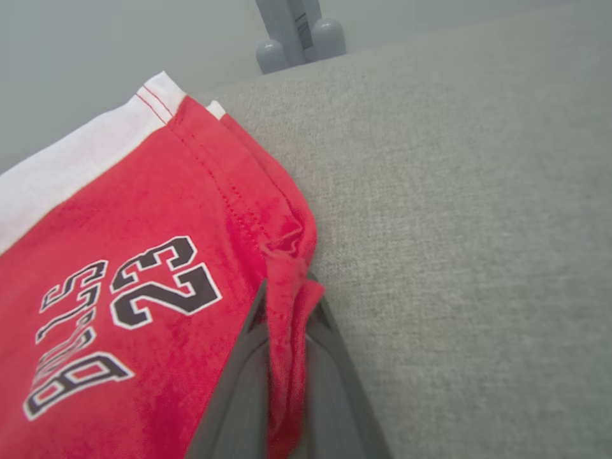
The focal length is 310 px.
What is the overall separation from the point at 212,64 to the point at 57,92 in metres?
0.28

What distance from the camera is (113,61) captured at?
447mm

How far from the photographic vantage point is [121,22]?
402 mm

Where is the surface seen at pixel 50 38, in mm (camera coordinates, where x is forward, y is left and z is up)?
(417, 353, 266)

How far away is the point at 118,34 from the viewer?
41.5 centimetres

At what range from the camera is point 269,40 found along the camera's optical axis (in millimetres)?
423

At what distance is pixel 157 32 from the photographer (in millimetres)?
414

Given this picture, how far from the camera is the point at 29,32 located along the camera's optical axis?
1.341 ft

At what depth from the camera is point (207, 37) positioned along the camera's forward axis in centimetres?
42.0

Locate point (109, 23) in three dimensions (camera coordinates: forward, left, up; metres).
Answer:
(0.403, 0.256, 0.270)

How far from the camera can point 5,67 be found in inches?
17.75

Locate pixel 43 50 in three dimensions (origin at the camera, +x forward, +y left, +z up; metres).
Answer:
(0.431, 0.377, 0.259)

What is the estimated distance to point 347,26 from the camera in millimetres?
398
